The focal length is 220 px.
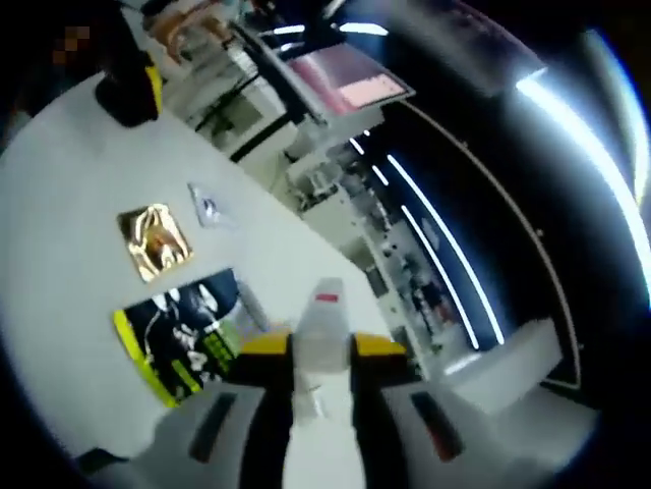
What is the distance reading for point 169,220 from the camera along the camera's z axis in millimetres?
162

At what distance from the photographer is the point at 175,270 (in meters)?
0.146

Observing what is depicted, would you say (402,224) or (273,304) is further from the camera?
(402,224)

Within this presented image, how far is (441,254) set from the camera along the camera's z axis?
14.979 ft

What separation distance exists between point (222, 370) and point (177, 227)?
0.134 metres

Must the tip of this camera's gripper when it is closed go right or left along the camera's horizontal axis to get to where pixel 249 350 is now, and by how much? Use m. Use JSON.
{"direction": "left", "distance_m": 0.044}

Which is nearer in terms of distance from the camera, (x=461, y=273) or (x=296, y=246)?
(x=296, y=246)

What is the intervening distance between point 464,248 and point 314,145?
3.716 metres

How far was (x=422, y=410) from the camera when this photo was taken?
0.045 metres

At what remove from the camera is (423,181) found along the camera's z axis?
4.211 meters

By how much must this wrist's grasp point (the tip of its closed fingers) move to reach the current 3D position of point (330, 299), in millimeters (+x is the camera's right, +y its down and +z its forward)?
(-7, -16, 14)

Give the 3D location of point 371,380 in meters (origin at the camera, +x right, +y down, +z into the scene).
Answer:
(0.018, 0.052, 0.066)

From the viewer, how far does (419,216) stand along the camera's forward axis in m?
4.663

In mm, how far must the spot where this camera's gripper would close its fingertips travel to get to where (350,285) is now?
548

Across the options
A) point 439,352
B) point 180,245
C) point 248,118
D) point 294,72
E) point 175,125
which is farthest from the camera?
point 439,352

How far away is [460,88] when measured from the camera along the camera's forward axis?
68.96 inches

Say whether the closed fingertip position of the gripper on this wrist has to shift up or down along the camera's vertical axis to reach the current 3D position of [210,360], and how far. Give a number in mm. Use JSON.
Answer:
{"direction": "down", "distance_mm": 35}

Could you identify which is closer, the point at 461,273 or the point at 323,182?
the point at 323,182

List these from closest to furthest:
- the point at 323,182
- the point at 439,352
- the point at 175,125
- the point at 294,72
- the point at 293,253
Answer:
the point at 175,125, the point at 293,253, the point at 294,72, the point at 323,182, the point at 439,352

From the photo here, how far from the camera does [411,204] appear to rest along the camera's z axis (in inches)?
184.26

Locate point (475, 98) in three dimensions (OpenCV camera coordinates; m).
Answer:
(1.842, -1.732, 1.632)

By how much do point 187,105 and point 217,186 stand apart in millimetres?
1409

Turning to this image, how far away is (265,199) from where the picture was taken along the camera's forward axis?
1.331 ft

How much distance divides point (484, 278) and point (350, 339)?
4504 mm

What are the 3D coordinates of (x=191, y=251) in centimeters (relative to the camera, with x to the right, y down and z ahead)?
(-12.4, 0.9, 17.4)

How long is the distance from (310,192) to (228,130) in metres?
1.992

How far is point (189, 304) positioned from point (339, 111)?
1.508ft
